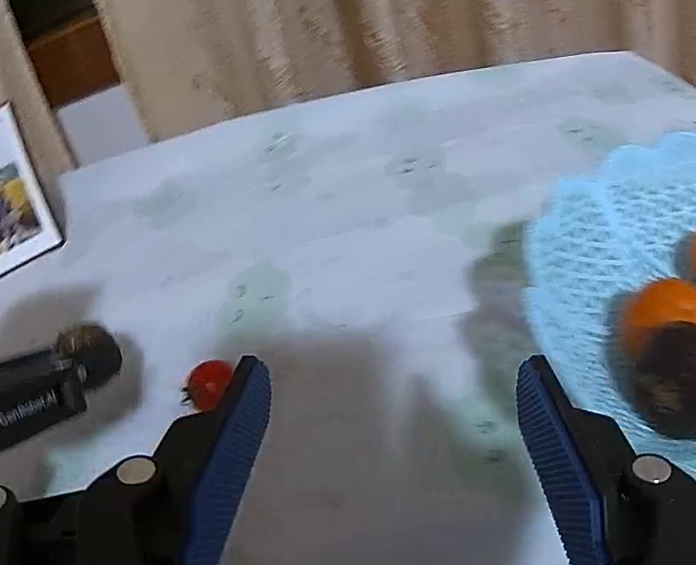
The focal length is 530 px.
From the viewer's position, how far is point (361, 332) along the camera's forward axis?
0.260 m

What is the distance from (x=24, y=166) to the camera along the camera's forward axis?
405 millimetres

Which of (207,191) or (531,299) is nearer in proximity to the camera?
(531,299)

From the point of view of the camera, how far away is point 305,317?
0.920 feet

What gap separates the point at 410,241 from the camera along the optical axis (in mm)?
308

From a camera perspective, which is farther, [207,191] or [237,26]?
[237,26]

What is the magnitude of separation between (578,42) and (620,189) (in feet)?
2.010

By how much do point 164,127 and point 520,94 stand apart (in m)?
0.483

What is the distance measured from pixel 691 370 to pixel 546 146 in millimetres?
247

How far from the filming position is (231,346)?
0.906ft

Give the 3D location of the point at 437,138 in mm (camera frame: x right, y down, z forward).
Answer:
(69, -113, 400)

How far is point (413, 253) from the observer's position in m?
0.299

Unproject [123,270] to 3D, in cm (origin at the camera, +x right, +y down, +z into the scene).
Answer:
(-16.6, -0.7, 36.8)

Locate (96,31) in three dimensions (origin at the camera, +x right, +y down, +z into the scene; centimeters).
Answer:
(-38.5, -36.3, 66.5)

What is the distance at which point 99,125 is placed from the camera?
75.8 centimetres

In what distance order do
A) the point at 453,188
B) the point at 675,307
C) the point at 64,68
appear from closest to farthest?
1. the point at 675,307
2. the point at 453,188
3. the point at 64,68

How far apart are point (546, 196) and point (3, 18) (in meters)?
0.748

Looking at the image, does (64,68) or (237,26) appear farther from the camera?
(64,68)

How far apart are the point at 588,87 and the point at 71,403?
453 millimetres

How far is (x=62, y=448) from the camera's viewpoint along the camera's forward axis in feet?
0.800

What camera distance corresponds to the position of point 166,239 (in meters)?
0.386

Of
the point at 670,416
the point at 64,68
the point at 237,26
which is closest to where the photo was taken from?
the point at 670,416

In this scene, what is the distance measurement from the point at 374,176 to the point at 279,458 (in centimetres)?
22.8
